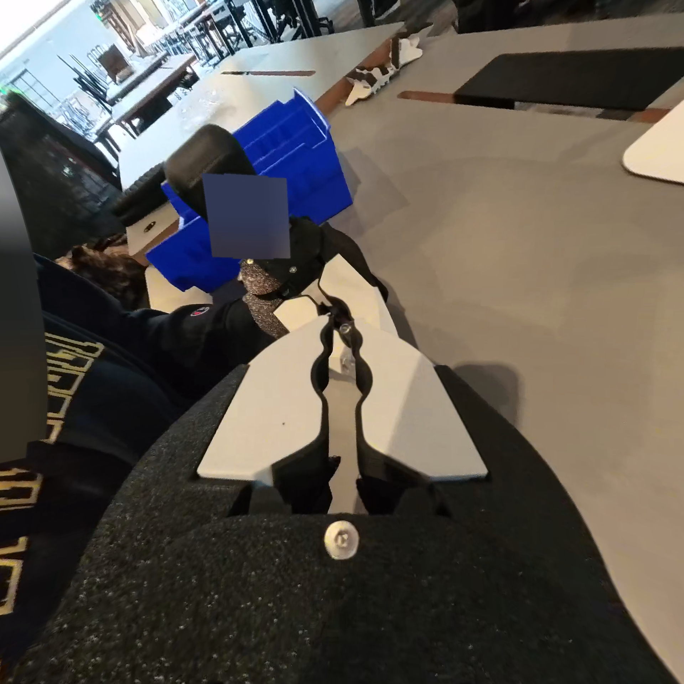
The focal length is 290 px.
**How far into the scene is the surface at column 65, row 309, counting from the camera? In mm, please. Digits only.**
260

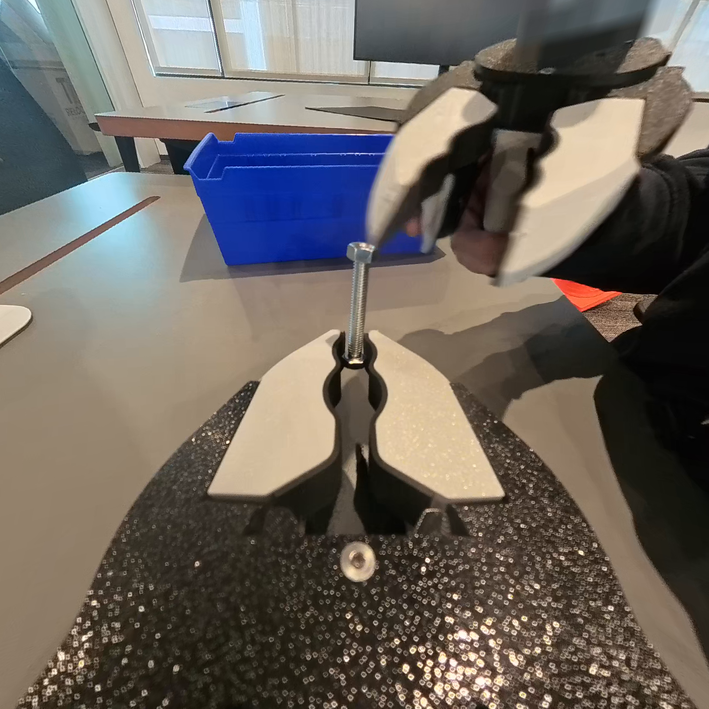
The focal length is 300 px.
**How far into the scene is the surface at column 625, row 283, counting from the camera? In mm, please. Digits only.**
222

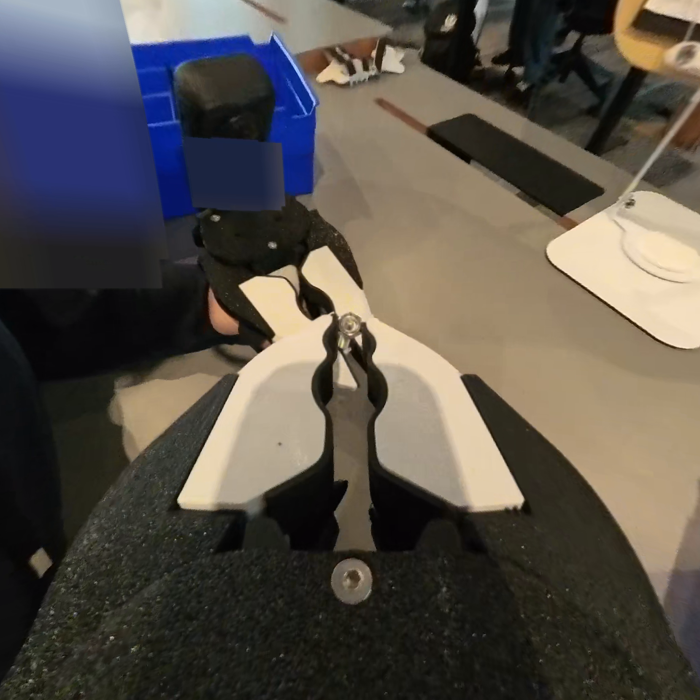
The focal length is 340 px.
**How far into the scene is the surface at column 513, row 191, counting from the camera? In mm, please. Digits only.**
449

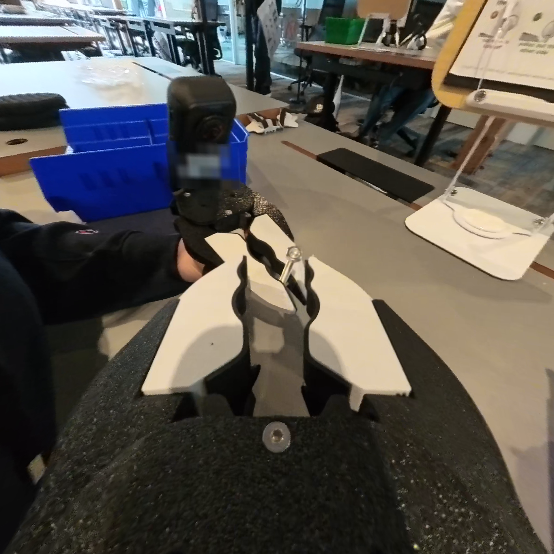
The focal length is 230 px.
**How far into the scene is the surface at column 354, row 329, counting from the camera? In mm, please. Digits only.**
79

